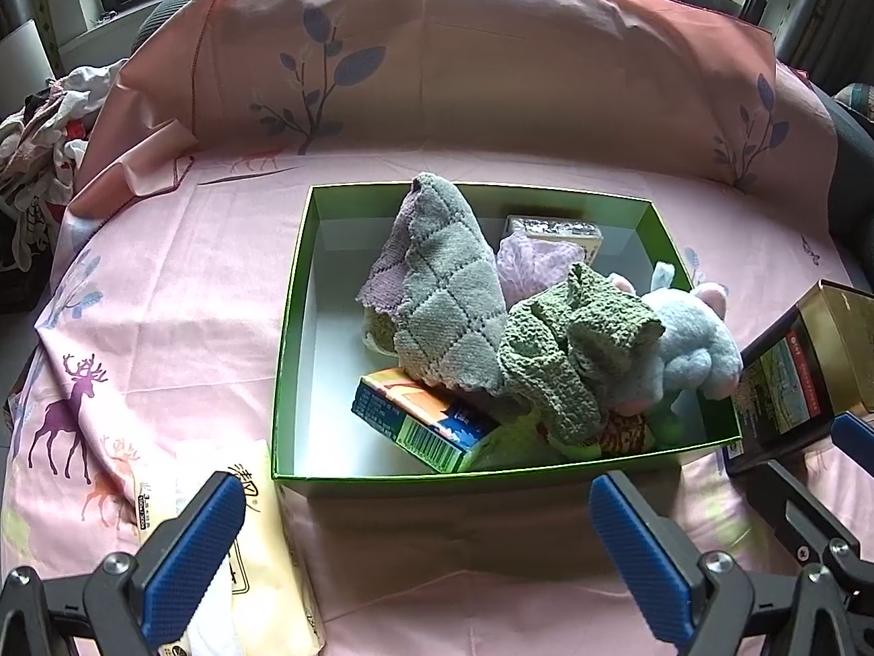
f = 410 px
Which image half, right or left, should the arm drop a lid in so it shares a side with the pale yellow tissue pack? -> left
After flipping this image so top swaps with bottom, is the pale yellow tissue pack on the left or right? -> left
